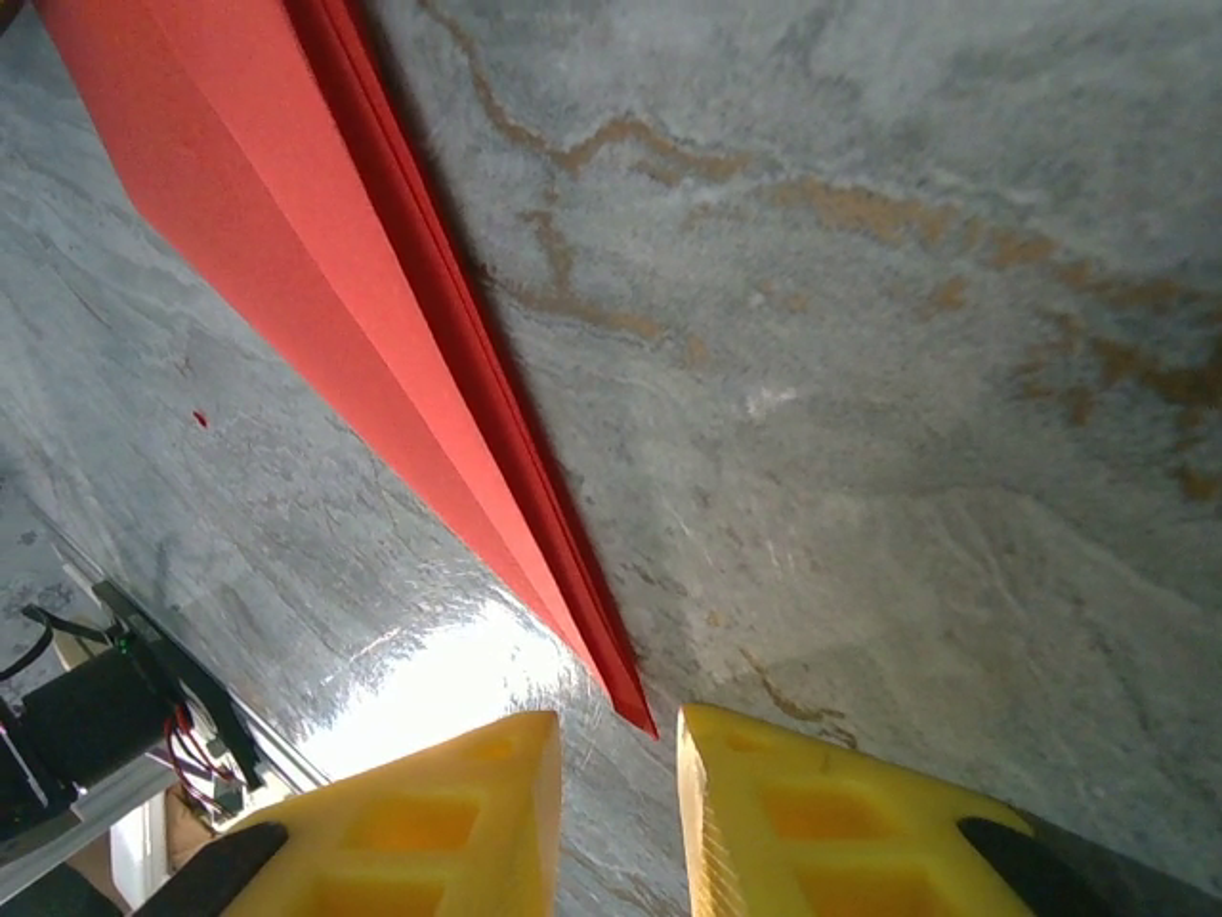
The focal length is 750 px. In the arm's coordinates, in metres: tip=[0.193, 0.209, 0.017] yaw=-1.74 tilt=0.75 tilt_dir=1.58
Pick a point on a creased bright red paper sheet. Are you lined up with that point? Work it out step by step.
Creased bright red paper sheet: at (243, 115)
Spot straight below the gripper: (649, 715)
Error right in the image ~ -0.066 m
Error up in the image ~ 0.068 m
Image right, in the arm's axes = (cos(yaw), sin(yaw)) = (cos(-1.74), sin(-1.74)) = (-0.168, -0.986)
Image up, in the arm's axes = (-sin(yaw), cos(yaw)) = (0.986, -0.168)
Move = error right * image right + error up * image up = -0.066 * (-0.168, -0.986) + 0.068 * (0.986, -0.168) = (0.078, 0.054) m
Target = tip + move = (0.193, 0.209) + (0.078, 0.054) = (0.271, 0.263) m
Length of the move = sqrt(0.078**2 + 0.054**2) = 0.095 m
Lined up (within 0.02 m)? 0.095 >= 0.02, so no
